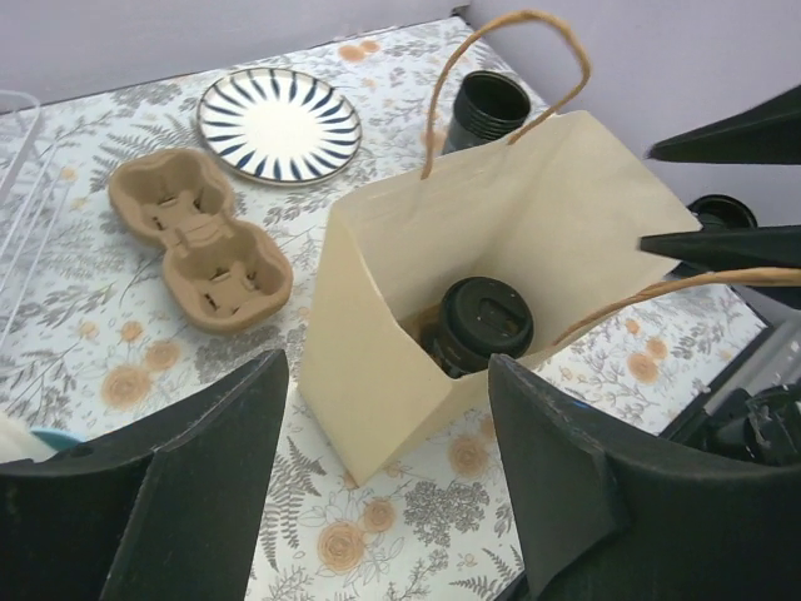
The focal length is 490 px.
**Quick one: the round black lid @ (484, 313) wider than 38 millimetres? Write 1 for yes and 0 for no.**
1

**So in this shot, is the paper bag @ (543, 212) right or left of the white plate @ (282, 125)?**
right

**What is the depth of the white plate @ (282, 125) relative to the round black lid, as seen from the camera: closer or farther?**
farther

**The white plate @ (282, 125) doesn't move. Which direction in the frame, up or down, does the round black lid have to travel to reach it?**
up

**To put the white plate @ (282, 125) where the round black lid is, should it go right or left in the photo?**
right

